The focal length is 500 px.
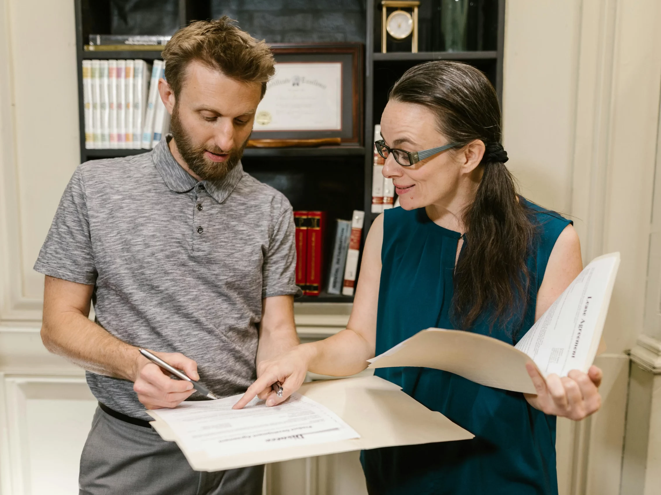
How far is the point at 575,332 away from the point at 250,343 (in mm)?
805

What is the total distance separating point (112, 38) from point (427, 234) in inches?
53.3

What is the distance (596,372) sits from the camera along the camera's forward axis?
2.52 ft

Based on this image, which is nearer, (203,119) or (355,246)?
(203,119)

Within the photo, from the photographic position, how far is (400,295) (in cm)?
116

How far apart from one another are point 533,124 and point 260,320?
1.23m

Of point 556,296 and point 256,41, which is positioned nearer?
point 556,296

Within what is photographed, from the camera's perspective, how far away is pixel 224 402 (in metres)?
0.99

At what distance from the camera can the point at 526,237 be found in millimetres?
1079

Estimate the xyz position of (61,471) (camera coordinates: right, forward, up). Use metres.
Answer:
(-1.08, 1.99, -0.90)

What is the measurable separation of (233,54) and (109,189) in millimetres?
443

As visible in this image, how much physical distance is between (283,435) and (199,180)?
72 cm

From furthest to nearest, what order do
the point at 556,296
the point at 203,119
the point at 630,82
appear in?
1. the point at 630,82
2. the point at 203,119
3. the point at 556,296

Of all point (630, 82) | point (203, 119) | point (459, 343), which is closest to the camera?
point (459, 343)

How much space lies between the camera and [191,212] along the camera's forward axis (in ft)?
4.08

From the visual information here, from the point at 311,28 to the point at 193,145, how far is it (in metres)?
1.00

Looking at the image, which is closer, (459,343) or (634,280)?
(459,343)

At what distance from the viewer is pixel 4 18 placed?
72.4 inches

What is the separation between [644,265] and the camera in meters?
1.78

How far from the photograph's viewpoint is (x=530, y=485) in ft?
3.40

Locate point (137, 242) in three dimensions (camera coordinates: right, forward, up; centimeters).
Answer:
(-46, 119, 1)

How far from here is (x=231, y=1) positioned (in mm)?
1966

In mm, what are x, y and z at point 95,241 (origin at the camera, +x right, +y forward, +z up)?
(-557, 1174, 13)
